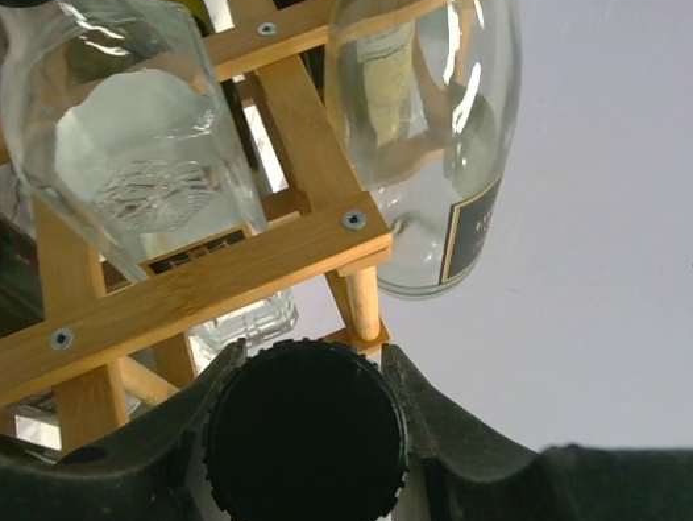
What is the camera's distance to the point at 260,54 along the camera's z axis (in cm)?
22.0

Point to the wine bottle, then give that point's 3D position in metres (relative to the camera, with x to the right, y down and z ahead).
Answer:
(304,467), at (-0.007, 0.034, 0.083)

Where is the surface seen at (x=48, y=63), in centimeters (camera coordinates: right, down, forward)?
(-8.0, -5.3, 13.8)

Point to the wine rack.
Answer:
[196,282]

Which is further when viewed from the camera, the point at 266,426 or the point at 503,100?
the point at 503,100

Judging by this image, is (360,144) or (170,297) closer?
(170,297)

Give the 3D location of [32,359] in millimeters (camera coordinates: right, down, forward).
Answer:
(-102, 32, 163)

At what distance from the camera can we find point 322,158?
0.651 feet

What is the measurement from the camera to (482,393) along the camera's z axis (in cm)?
9.6

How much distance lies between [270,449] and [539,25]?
2.064 ft

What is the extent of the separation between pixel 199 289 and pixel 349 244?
0.170 feet

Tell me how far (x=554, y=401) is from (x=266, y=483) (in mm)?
632

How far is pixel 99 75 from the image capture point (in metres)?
0.142

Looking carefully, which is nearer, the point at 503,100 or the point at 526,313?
the point at 503,100

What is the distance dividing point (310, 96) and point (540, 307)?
0.501 m

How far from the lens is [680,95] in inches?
22.03

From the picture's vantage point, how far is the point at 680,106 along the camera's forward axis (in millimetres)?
561

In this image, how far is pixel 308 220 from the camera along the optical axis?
17.7 cm

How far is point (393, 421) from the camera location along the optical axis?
86 mm
